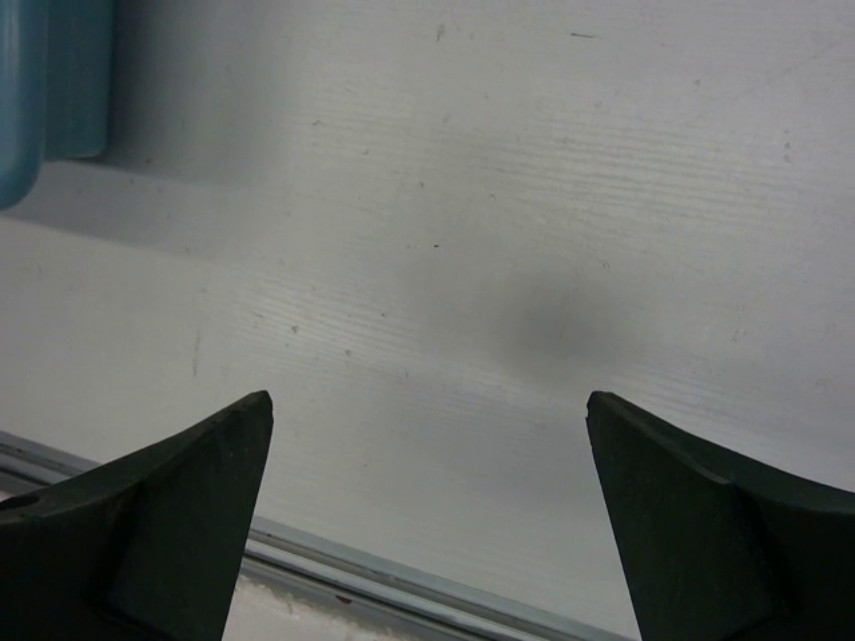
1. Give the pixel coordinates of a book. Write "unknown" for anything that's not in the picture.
unknown
2. does the tool need to go right to center on the tray at pixel (27, 107)
Answer yes or no. Write "unknown" for anything that's not in the picture.
no
3. How much left-right adjustment before the fingers are lined up with the metal rail at pixel (401, 588)? Write "unknown" for anything that's not in the picture.
left by 1.6 centimeters
